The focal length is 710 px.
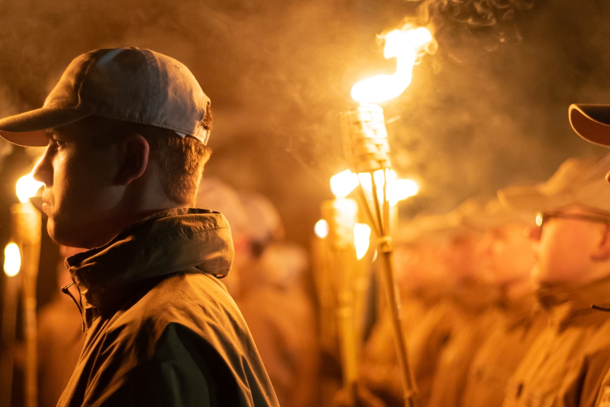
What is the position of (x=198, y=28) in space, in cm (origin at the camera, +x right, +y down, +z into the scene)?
(-91, -148, 606)

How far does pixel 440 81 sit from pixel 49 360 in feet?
14.8

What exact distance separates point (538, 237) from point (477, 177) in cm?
466

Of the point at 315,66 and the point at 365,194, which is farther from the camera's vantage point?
the point at 315,66

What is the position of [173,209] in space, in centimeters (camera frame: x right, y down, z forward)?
(-32, 2, 169)

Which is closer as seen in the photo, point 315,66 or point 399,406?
point 315,66

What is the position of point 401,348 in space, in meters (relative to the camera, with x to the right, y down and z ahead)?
(0.35, 0.53, 2.55)

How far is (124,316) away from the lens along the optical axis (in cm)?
152

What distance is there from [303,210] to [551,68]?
11.1 ft

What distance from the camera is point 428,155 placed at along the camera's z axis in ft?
28.7

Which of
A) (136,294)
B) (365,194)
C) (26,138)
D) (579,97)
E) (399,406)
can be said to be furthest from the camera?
(579,97)

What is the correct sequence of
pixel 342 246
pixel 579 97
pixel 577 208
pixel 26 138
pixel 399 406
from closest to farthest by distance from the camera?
pixel 26 138, pixel 577 208, pixel 342 246, pixel 399 406, pixel 579 97

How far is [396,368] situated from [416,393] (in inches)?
166

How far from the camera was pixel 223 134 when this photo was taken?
909 centimetres

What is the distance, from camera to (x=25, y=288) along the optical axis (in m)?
3.89

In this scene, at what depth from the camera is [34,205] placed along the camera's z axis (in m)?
3.75

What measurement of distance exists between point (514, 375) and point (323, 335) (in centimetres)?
316

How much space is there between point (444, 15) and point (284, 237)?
17.4ft

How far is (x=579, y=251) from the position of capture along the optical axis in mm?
3414

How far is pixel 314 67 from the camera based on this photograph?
4.62 meters

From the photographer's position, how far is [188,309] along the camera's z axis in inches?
58.7

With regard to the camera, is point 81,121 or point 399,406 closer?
point 81,121

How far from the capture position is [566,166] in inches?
152
